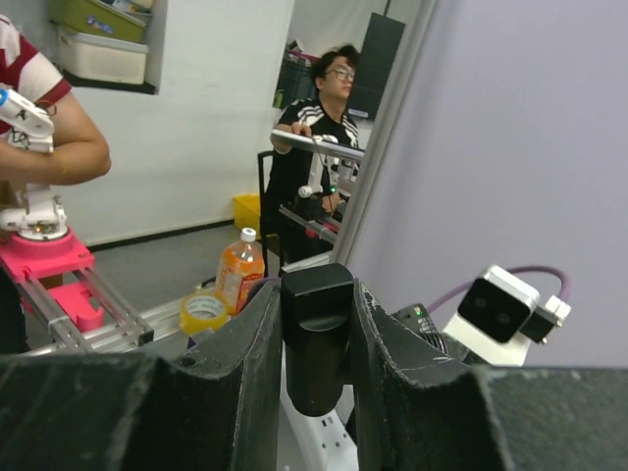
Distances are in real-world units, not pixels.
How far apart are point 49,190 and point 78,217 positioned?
1.54 metres

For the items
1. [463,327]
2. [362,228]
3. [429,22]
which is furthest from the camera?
[362,228]

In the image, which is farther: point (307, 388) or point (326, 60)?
point (326, 60)

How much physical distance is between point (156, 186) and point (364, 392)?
2.61m

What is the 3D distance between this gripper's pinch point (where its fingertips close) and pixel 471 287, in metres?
0.17

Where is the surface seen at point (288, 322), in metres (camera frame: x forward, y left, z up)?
(0.130, 0.011, -0.027)

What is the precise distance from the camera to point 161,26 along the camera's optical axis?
2049mm

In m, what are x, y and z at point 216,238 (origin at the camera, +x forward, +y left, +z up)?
(2.848, 0.778, 0.020)

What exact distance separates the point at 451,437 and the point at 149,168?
2588 millimetres

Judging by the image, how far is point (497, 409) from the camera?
0.03 metres

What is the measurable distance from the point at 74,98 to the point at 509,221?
945 mm

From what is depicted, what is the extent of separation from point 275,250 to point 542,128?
1.68m

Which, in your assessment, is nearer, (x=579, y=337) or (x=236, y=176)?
(x=579, y=337)

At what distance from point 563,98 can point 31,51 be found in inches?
38.82

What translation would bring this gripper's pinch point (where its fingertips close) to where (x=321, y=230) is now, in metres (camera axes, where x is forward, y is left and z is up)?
(1.370, 0.000, 0.063)

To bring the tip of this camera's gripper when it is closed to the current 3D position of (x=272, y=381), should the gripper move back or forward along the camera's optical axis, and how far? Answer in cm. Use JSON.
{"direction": "back", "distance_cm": 5.4}

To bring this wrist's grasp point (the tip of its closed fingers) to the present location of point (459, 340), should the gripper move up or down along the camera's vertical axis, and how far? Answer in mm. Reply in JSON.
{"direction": "down", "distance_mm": 53}

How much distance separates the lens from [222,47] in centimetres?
233.1

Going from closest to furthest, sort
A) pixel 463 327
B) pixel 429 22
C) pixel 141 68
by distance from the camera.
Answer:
pixel 463 327
pixel 429 22
pixel 141 68

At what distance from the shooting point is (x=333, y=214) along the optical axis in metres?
1.61

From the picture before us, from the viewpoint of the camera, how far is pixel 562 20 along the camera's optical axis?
497 millimetres

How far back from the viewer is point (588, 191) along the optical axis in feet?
1.67

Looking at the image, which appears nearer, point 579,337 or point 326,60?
point 579,337

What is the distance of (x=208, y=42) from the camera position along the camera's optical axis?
7.394ft

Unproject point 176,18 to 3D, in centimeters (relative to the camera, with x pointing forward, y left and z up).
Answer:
(205.9, 78.6, 120.5)

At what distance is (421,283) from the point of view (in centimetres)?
68.2

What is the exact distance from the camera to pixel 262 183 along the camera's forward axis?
6.224ft
